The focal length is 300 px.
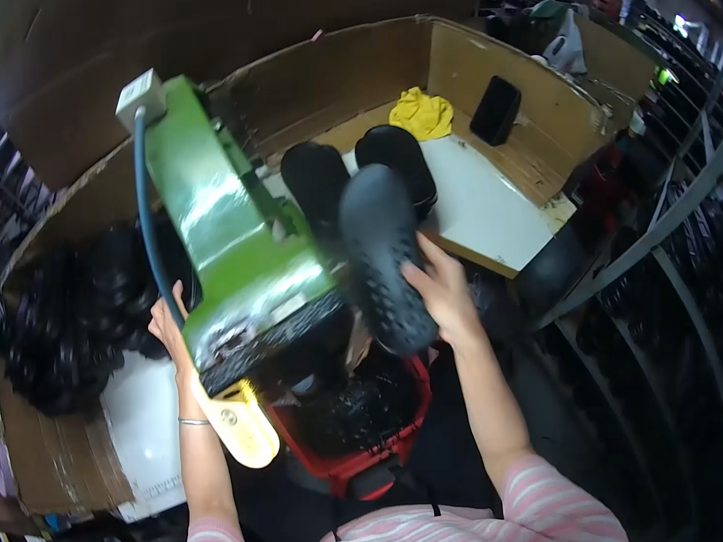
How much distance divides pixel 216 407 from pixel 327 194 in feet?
1.517

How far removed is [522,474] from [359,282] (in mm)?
330

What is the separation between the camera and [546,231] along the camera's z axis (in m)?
0.525

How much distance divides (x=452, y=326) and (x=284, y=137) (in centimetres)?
56.5

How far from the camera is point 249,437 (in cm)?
16.5

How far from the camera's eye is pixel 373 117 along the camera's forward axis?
2.250 ft

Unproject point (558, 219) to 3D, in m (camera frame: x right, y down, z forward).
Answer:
(0.422, -0.111, 0.535)

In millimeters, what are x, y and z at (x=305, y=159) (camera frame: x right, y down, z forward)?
(-112, -225, 571)

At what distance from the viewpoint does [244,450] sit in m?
0.163

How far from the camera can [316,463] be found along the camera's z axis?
85.3 cm

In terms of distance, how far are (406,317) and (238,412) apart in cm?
23.5

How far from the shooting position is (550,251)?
1.302 metres

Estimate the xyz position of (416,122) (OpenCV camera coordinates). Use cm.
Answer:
(13.5, -35.6, 65.0)

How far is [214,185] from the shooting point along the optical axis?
17.6 centimetres

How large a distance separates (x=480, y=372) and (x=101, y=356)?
62.2cm

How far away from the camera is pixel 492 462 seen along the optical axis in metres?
0.331

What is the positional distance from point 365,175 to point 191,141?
0.260 meters

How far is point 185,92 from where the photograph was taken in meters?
0.205
